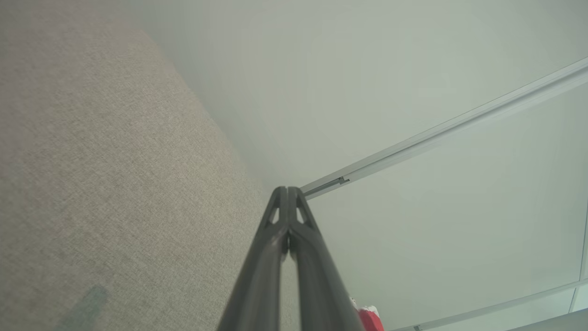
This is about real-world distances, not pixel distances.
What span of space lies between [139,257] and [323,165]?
0.621 metres

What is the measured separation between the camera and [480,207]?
0.812 meters

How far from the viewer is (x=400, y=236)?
87.6 centimetres

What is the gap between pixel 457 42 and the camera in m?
0.583

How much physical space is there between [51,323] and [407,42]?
0.749 metres

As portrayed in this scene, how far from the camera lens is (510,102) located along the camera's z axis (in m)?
0.659

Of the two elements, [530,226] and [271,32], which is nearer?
[271,32]

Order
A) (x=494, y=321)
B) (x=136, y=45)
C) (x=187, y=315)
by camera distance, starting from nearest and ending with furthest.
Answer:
(x=187, y=315)
(x=136, y=45)
(x=494, y=321)

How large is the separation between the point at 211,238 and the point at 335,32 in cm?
56.4

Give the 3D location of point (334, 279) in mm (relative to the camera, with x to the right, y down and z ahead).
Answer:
(11, 31, 60)

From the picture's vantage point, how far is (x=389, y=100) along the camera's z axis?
65.3 centimetres

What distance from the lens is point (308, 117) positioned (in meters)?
0.673

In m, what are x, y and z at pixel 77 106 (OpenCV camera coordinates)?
(-0.178, -0.049, 0.181)

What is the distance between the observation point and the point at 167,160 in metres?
0.241

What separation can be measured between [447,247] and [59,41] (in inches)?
46.16

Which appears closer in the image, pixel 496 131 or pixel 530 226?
pixel 496 131

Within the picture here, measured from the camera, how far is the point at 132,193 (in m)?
0.185

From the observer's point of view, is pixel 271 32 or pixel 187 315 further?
pixel 271 32

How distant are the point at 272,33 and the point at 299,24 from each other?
0.070 meters

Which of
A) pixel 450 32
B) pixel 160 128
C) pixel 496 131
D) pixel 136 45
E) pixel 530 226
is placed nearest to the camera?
pixel 160 128

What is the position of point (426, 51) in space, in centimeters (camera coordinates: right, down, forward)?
(34.2, -29.6, 59.4)

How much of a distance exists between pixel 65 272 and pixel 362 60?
66.8 cm

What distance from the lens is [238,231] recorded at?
29.0 centimetres
